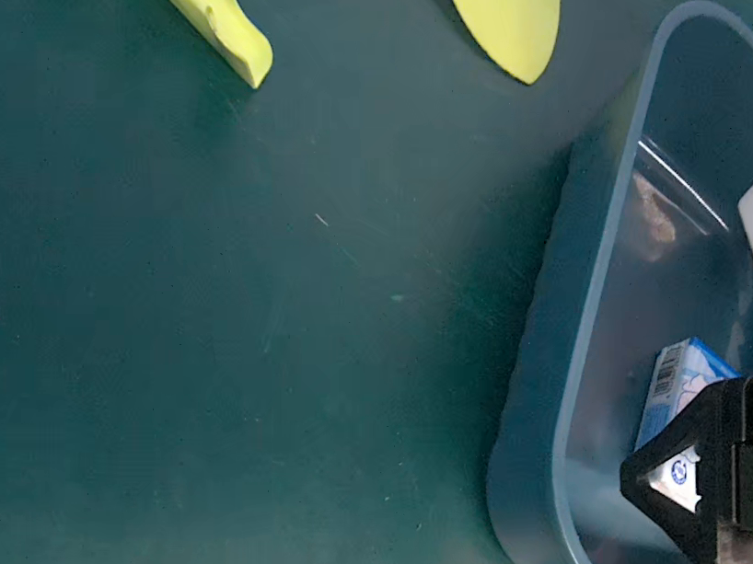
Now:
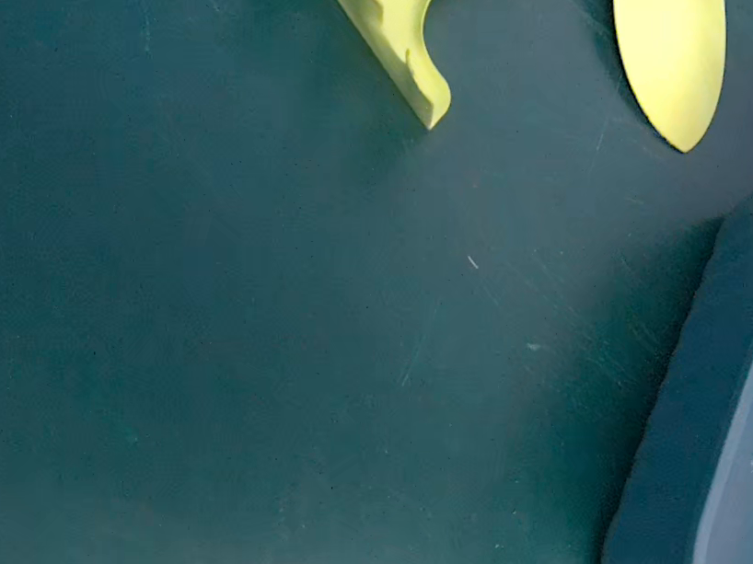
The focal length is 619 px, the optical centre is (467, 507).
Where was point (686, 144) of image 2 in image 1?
[530, 75]
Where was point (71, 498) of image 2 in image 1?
out of view
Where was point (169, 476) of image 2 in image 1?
[28, 475]
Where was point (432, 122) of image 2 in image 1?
[255, 81]
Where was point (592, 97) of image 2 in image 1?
[426, 38]
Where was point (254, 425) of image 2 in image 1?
[112, 413]
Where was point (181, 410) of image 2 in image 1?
[30, 408]
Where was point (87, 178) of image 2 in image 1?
out of view
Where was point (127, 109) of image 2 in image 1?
out of view
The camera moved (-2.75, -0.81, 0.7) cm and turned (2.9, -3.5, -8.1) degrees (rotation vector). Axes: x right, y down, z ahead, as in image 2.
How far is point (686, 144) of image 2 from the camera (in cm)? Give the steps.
In image 1: (530, 75)
Lens distortion: small, but non-square pixels can throw off triangulation
Estimated depth ≈ 27.4 cm
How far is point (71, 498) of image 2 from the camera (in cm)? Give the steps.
In image 1: out of view, so can't triangulate
Estimated depth ≈ 17.1 cm
